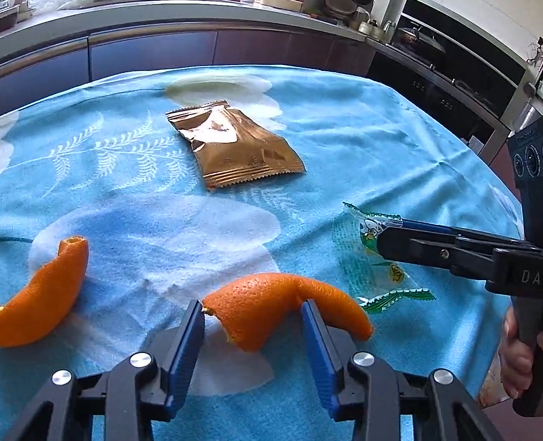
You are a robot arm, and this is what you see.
Operator: How far does the camera sit from the point at (383, 182)? Tell me briefly.
Robot: 0.251 m, roughly.
Operator: How far from the point at (442, 146) is the point at (464, 103)? Tell me briefly.
Robot: Straight line: 1.087 m.
Operator: Camera distance of the point at (242, 434)? Answer in a sentence.
Robot: The camera is 0.090 m from the point at (242, 434).
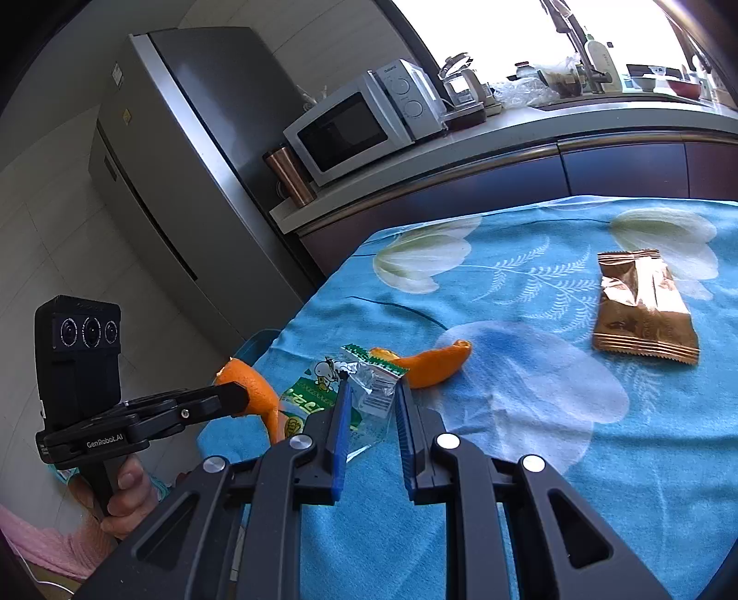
Operator: How far does the camera sit from the point at (263, 149)? Tell me briefly.
Robot: 0.758 m, roughly.
Operator: How far from the point at (258, 91) is the point at (603, 213)? Tell me briefly.
Robot: Straight line: 1.112 m.
Operator: Camera distance of the point at (382, 151)? Answer in a sentence.
Robot: The camera is 0.691 m from the point at (382, 151).
